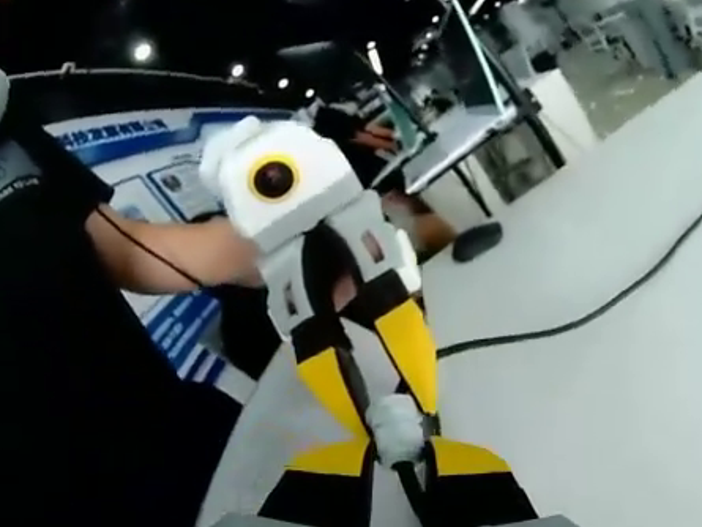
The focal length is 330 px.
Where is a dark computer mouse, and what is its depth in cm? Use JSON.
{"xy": [475, 240], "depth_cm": 53.3}
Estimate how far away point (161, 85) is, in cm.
182.8
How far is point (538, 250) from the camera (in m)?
0.438
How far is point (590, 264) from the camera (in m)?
0.342
